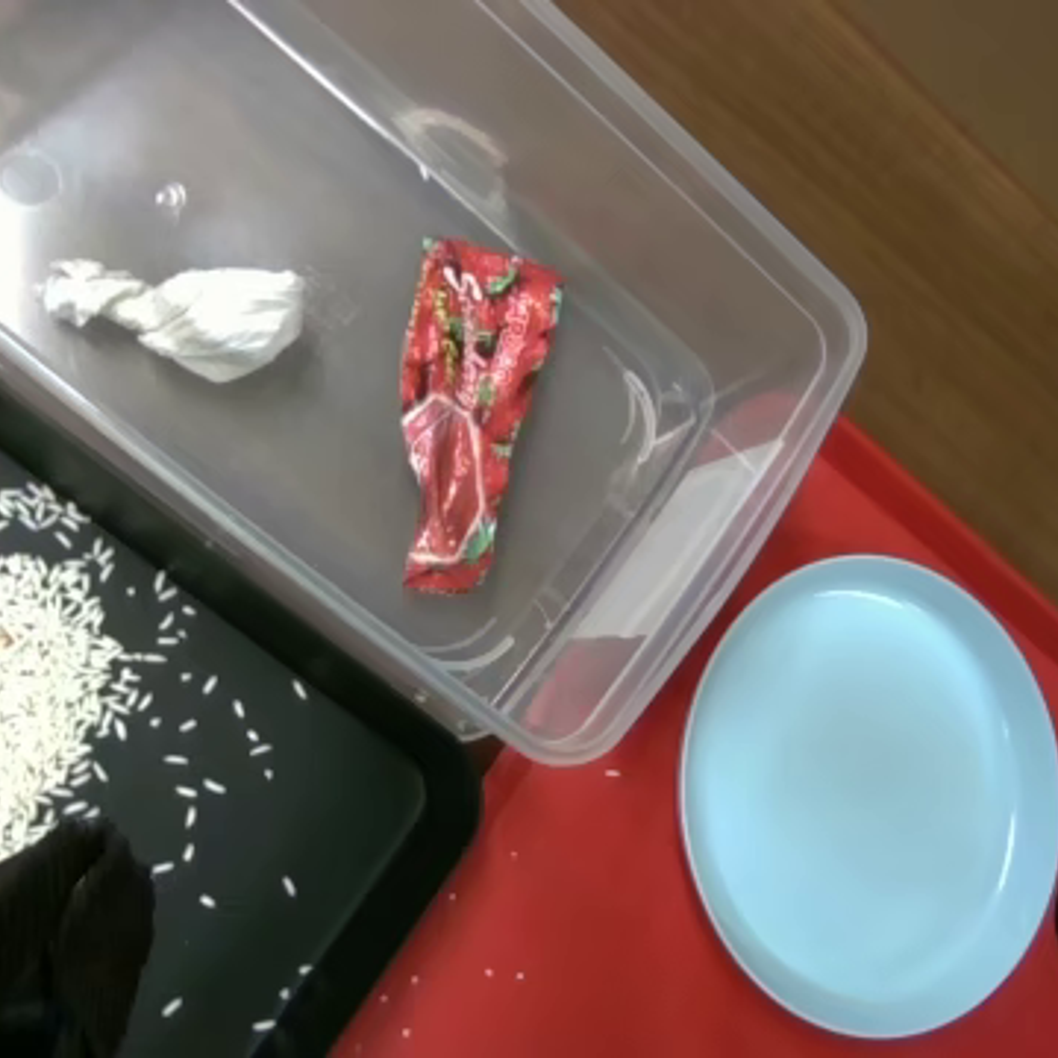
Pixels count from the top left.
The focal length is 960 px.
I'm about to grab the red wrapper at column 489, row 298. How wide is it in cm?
~4.1 cm
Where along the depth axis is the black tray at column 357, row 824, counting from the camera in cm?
~31.8 cm
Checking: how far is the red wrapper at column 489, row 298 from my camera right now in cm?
~36.3 cm
